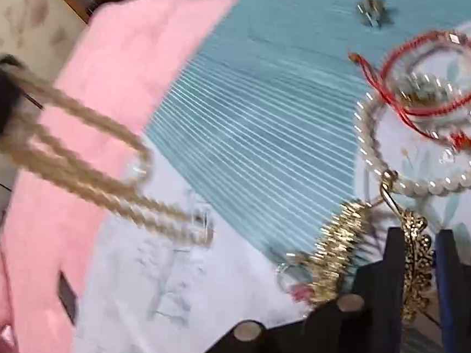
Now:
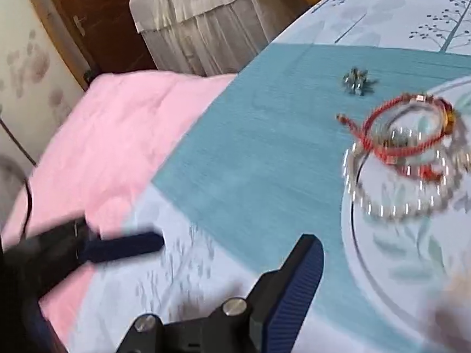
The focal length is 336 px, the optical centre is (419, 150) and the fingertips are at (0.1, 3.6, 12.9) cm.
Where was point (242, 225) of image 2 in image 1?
[241, 190]
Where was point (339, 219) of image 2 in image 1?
[351, 189]
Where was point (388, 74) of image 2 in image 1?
[410, 1]
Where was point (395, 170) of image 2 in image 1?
[419, 130]
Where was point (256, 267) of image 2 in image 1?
[258, 244]
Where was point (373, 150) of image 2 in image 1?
[393, 103]
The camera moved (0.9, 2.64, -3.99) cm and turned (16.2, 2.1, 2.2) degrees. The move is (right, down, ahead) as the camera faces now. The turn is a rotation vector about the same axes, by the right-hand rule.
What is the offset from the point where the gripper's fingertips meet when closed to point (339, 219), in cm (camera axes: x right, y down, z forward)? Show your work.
Same point in image 1: (351, 189)
Lens distortion: small
With the camera's turn undone = (351, 189) rotated by (-16.2, -2.1, -2.2) degrees = (336, 295)
Disparity in y = 295 - 219 = 76 px
Pixels from centre = 295 - 150 = 145 px
Depth = (focal length * move down - pixels from centre * move ahead) / disparity = (336 * 2.64 - 145 * (-3.99)) / 76 = (887.04 - (-578.55)) / 76 = 1465.59 / 76 = 19.3 cm
Right of the camera: about -4.7 cm
Down from the camera: about 4.1 cm
Offset = (right, down, depth) - fingertips = (-4.7, 4.1, 19.3) - (0.1, 3.6, 12.9) = (-4.8, 0.5, 6.4) cm
Between the fingers? no
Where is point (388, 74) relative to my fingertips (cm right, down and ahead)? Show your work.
Same point in image 1: (410, 1)
Lens distortion: too large to triangulate
Depth by eye: about 28.3 cm
Right of the camera: about -2.6 cm
Down from the camera: about -6.6 cm
Offset = (right, down, depth) - fingertips = (-2.6, -6.6, 28.3) - (0.1, 3.6, 12.9) = (-2.7, -10.2, 15.4) cm
Between the fingers? no
